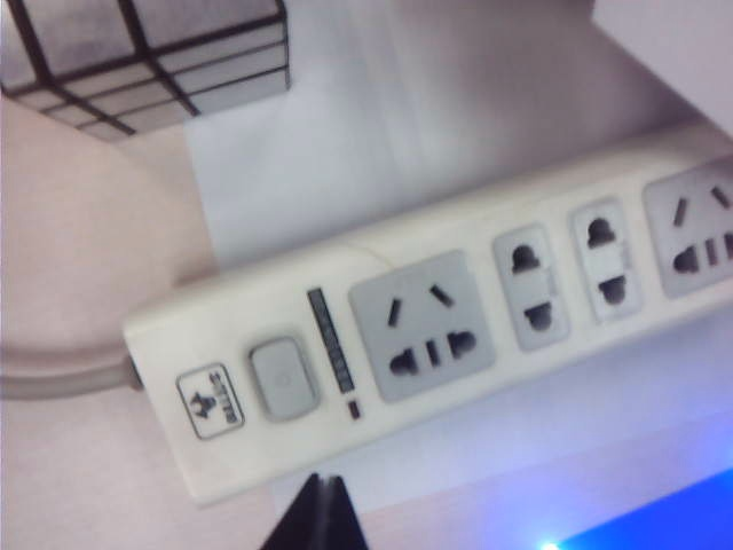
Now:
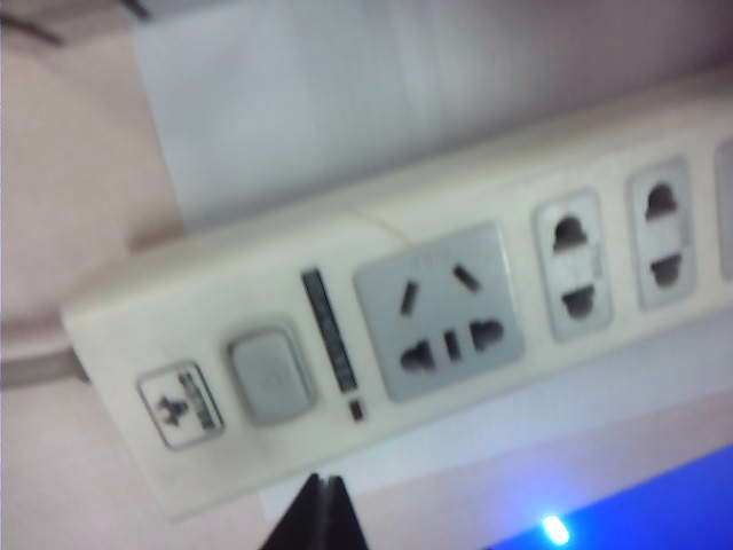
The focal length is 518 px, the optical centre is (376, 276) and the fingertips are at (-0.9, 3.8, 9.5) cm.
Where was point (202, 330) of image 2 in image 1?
[228, 338]
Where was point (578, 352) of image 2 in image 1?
[543, 361]
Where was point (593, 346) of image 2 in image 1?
[556, 356]
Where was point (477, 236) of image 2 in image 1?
[448, 262]
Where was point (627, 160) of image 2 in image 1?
[567, 200]
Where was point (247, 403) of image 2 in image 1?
[263, 400]
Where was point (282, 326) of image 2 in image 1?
[292, 335]
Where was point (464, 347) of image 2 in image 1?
[443, 355]
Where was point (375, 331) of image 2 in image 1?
[367, 340]
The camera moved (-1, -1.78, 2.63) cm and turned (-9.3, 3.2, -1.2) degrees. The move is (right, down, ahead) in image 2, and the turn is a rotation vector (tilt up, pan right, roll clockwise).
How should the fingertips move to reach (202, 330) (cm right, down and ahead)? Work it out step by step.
In image 1: (228, 338)
Lens distortion: small
With the camera's turn undone = (228, 338) rotated by (9.3, -3.2, 1.2) degrees = (197, 250)
Shift in y = 250 - 330 = -80 px
Pixels from centre = 250 - 276 = -26 px
Depth = (focal length · move down - pixels from centre · move ahead) / shift = (518 · (-1.78) - (-26) · 2.63) / (-80) = (-922.04 - (-68.38)) / (-80) = -853.66 / (-80) = 10.7 cm
Right of the camera = (x - centre x) · depth / focal length = (202 - 376) · 10.7 / 518 = -3.6 cm
Down from the camera = (y - centre y) · depth / focal length = (330 - 276) · 10.7 / 518 = 1.1 cm
Offset = (right, down, depth) - fingertips = (-3.6, 1.1, 10.7) - (-0.9, 3.8, 9.5) = (-2.7, -2.7, 1.2) cm
Between the fingers? no
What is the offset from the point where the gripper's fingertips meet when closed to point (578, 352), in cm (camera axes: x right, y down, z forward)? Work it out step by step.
In image 1: (543, 361)
Lens distortion: small
With the camera's turn undone = (543, 361) rotated by (9.3, -3.2, 1.2) degrees = (509, 279)
Shift in y = 279 - 352 = -73 px
Pixels from centre = 279 - 276 = 3 px
Depth = (focal length · move down - pixels from centre · move ahead) / shift = (518 · (-1.78) - 3 · 2.63) / (-73) = (-922.04 - 7.89) / (-73) = -929.93 / (-73) = 12.7 cm
Right of the camera = (x - centre x) · depth / focal length = (578 - 376) · 12.7 / 518 = 5.0 cm
Down from the camera = (y - centre y) · depth / focal length = (352 - 276) · 12.7 / 518 = 1.9 cm
Offset = (right, down, depth) - fingertips = (5.0, 1.9, 12.7) - (-0.9, 3.8, 9.5) = (5.9, -1.9, 3.2) cm
Between the fingers? no
